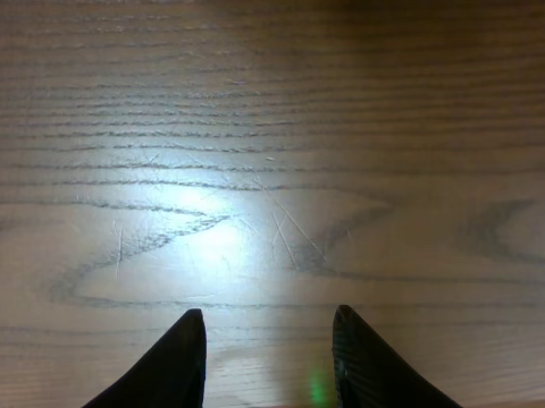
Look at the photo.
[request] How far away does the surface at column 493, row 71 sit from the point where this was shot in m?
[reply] 0.163 meters
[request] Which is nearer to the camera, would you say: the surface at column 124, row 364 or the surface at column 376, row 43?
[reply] The surface at column 376, row 43
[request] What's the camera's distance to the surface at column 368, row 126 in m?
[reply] 0.171 meters
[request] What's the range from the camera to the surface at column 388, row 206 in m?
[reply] 0.193 meters
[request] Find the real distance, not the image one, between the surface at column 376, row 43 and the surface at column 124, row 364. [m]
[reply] 0.233 meters
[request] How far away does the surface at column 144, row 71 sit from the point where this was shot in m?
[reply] 0.151 meters
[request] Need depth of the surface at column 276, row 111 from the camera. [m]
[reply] 0.164 meters
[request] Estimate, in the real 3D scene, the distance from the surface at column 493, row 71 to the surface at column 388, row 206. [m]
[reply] 0.077 meters
